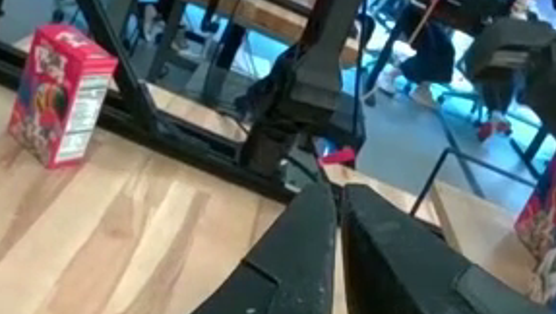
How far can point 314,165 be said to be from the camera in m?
0.832

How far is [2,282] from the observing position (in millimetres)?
472

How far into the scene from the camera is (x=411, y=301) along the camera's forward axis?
67 millimetres

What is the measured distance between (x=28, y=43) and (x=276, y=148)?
36.6cm

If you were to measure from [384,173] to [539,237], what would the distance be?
285.3 cm

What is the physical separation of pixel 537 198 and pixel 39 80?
1.556 ft

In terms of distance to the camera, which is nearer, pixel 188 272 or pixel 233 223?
pixel 188 272

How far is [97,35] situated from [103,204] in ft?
0.669

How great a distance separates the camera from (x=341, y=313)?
61.0 cm

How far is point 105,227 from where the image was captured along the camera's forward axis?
0.579 metres

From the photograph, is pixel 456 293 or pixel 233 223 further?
pixel 233 223

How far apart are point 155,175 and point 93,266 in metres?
0.188

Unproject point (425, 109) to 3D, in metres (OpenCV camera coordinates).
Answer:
(1.160, -0.380, 4.922)

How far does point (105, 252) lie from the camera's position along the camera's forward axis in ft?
1.802

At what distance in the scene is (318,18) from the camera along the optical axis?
2.263 feet

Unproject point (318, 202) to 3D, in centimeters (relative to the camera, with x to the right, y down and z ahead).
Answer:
(0.6, 0.7, 9.8)

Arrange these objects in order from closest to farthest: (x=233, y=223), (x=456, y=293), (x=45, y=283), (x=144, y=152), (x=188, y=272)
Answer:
(x=456, y=293) < (x=45, y=283) < (x=188, y=272) < (x=233, y=223) < (x=144, y=152)

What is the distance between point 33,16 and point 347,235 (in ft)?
10.188

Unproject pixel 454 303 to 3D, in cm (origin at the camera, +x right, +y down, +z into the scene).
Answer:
(1.8, 1.5, 6.6)

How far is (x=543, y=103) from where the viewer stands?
37.3 centimetres

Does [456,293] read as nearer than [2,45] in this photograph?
Yes

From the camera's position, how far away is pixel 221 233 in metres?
0.652

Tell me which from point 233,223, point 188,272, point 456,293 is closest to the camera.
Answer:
point 456,293
